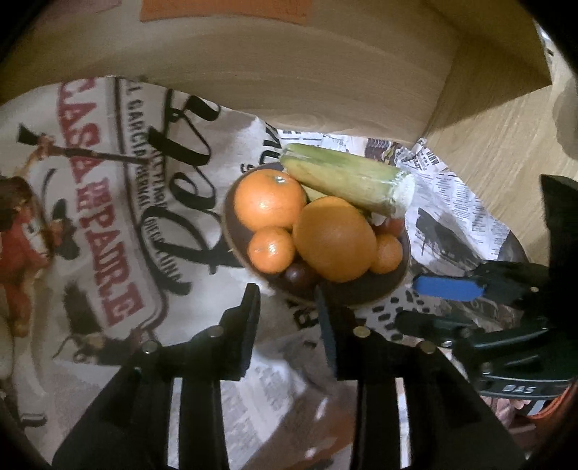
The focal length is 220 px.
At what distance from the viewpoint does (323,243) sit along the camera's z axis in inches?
5.67

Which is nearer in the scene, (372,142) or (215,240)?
(215,240)

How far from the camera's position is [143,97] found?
12.5 cm

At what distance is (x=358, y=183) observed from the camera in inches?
5.57

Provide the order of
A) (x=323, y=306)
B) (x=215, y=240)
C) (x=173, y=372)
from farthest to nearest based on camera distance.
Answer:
(x=215, y=240) → (x=323, y=306) → (x=173, y=372)

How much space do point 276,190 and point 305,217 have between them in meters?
0.04

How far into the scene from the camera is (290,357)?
14.1cm

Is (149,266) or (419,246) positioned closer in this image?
(149,266)

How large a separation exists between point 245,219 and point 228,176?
95mm

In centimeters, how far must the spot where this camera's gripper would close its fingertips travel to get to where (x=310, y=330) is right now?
5.0

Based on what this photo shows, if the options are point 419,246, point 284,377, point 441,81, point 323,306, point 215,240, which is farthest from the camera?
point 441,81

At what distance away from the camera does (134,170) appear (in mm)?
152

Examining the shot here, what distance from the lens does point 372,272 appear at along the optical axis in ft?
0.62

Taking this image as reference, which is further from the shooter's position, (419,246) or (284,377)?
(419,246)

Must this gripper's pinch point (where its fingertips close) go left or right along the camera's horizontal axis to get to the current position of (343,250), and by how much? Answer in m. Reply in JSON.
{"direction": "right", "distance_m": 0.036}

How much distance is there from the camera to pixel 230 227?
0.597 ft

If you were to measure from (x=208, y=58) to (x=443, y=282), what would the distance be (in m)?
0.33

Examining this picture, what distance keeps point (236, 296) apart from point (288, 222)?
72 mm

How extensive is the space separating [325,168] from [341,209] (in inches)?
1.33

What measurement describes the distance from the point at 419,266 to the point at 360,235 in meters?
0.13

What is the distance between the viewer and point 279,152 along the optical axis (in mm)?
295

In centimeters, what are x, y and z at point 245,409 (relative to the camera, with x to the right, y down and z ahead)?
(-2.8, 11.3, 10.7)

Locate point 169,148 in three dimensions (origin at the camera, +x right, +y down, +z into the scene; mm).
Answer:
(-110, -78, 172)

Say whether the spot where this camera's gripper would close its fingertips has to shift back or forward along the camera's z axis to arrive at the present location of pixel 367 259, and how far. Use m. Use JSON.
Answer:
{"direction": "forward", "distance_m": 0.022}

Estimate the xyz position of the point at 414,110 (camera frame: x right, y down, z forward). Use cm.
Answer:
(24.9, -24.3, 33.9)

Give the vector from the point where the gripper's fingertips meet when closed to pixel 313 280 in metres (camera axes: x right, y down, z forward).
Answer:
(0.018, 0.000, 0.030)

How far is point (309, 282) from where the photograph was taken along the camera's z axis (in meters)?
0.16
